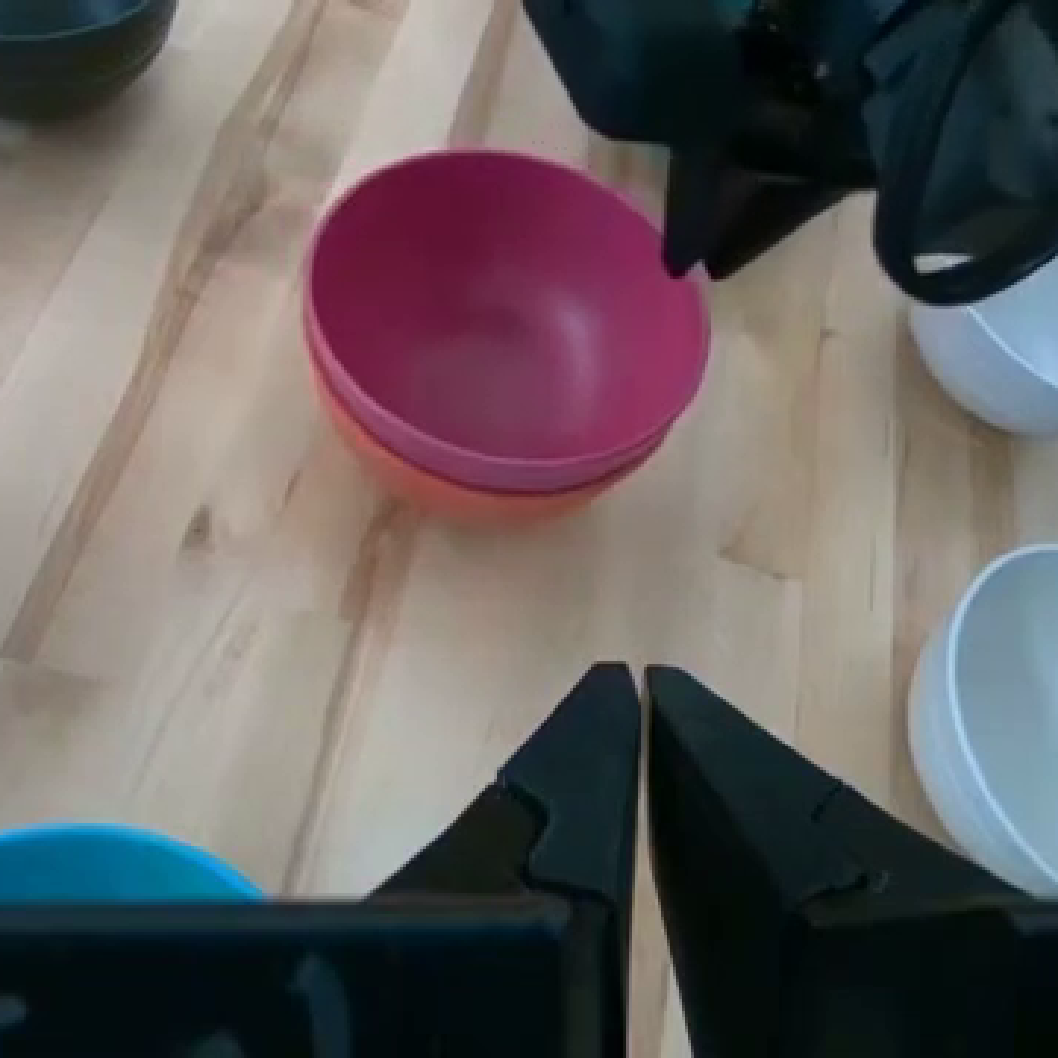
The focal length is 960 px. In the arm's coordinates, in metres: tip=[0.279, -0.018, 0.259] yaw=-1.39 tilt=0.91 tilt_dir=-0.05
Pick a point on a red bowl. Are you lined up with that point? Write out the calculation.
Red bowl: at (489, 474)
Going straight down, the gripper lands at: (368, 960)
Gap right in the picture ~ 0.016 m
Gap up in the picture ~ 0.142 m
Picture right, in the arm's axes = (cos(yaw), sin(yaw)) = (cos(-1.39), sin(-1.39)) = (0.180, -0.984)
Picture up, in the arm's axes = (-sin(yaw), cos(yaw)) = (0.984, 0.180)
Move = gap right * picture right + gap up * picture up = 0.016 * (0.180, -0.984) + 0.142 * (0.984, 0.180) = (0.143, 0.010) m
Target = tip + move = (0.279, -0.018) + (0.143, 0.010) = (0.422, -0.008) m
Distance to move = sqrt(0.143**2 + 0.010**2) = 0.143 m
Lined up (within 0.02 m)? 0.143 >= 0.02, so no
